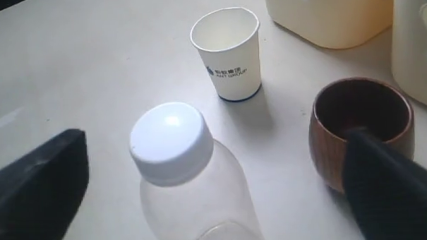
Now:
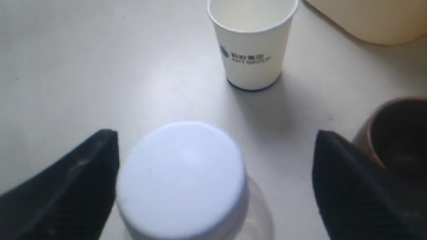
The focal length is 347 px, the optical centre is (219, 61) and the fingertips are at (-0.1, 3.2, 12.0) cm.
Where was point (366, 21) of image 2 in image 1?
[321, 31]
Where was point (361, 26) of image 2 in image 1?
[320, 36]
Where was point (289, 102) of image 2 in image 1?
[270, 106]
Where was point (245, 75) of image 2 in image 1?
[230, 87]
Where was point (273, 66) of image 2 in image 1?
[252, 77]
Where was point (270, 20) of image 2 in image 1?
[240, 38]
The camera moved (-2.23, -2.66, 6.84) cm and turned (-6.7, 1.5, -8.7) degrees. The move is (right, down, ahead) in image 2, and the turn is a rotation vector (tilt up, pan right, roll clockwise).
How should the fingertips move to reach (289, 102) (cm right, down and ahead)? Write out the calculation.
Match in image 1: (270, 106)
Lens distortion: small
With the camera's turn undone = (270, 106) rotated by (6.7, -1.5, 8.7) degrees = (256, 72)
Parallax in x = 256 - 289 = -33 px
Pixels from centre = 256 - 219 = 37 px
Depth = (focal length × move right - pixels from centre × move ahead) / parallax = (347 × (-2.23) - 37 × 6.84) / (-33) = (-773.81 - 253.08) / (-33) = -1026.89 / (-33) = 31.1 cm
Right of the camera = (x - centre x) × depth / focal length = (289 - 219) × 31.1 / 347 = 6.3 cm
Down from the camera = (y - centre y) × depth / focal length = (102 - 61) × 31.1 / 347 = 3.7 cm
From the fingertips = (right, down, depth) - fingertips = (6.3, 3.7, 31.1) - (-0.1, 3.2, 12.0) = (6.4, 0.5, 19.1) cm
Would the fingertips close on that exact spot? no
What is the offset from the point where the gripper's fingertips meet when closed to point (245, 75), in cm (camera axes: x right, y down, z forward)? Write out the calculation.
Match in image 1: (230, 87)
Lens distortion: small
With the camera's turn undone = (230, 87) rotated by (6.7, -1.5, 8.7) degrees = (220, 47)
Parallax in y = 47 - 75 = -28 px
Pixels from centre = 47 - 61 = -14 px
Depth = (focal length × move down - pixels from centre × move ahead) / parallax = (347 × (-2.66) - (-14) × 6.84) / (-28) = (-923.02 - (-95.76)) / (-28) = -827.26 / (-28) = 29.5 cm
Right of the camera = (x - centre x) × depth / focal length = (245 - 219) × 29.5 / 347 = 2.2 cm
Down from the camera = (y - centre y) × depth / focal length = (75 - 61) × 29.5 / 347 = 1.2 cm
From the fingertips = (right, down, depth) - fingertips = (2.2, 1.2, 29.5) - (-0.1, 3.2, 12.0) = (2.3, -2.0, 17.5) cm
Would the fingertips close on that exact spot? no
